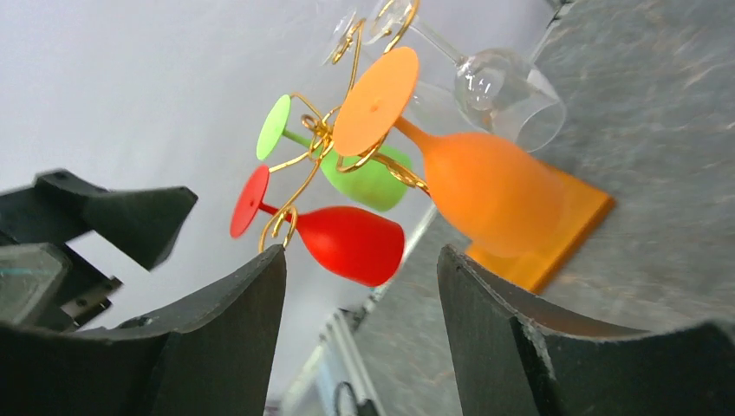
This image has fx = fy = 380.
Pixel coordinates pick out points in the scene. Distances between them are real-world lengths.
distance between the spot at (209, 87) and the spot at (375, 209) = 0.31 m.
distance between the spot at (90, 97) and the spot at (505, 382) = 0.61 m.
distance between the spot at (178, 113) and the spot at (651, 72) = 0.63 m.
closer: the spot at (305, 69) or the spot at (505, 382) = The spot at (505, 382).
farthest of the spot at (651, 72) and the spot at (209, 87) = The spot at (209, 87).
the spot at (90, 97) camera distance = 0.50 m.
